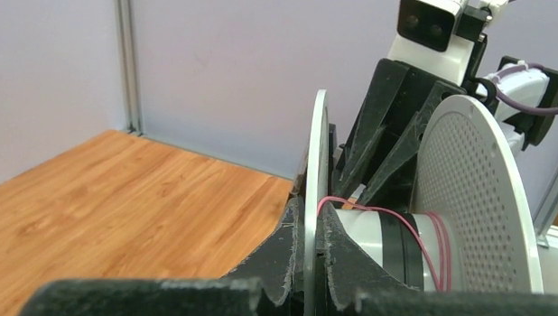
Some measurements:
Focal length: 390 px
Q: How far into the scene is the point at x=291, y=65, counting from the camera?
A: 87.0 centimeters
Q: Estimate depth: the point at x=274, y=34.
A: 85.4 centimeters
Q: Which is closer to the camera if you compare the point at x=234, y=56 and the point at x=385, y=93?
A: the point at x=385, y=93
